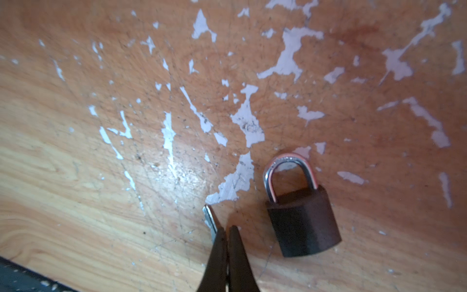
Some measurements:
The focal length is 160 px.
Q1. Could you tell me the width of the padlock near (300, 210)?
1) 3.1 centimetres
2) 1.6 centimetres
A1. 1) 3.1 centimetres

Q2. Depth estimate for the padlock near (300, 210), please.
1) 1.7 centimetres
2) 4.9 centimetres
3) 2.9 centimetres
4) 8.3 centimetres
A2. 4) 8.3 centimetres

